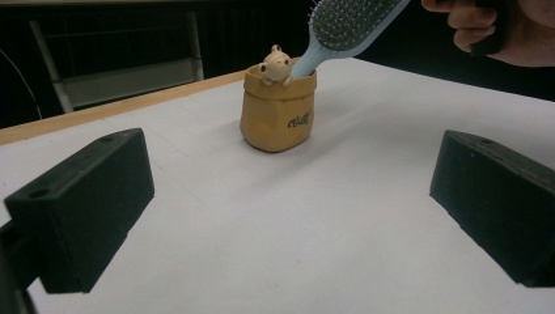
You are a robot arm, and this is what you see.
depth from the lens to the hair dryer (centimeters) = Not in the image
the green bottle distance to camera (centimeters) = Not in this picture
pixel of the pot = (279, 110)
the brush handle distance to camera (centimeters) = 29
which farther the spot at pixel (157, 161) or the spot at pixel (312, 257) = spot at pixel (157, 161)
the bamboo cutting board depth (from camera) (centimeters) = No bamboo cutting board visible
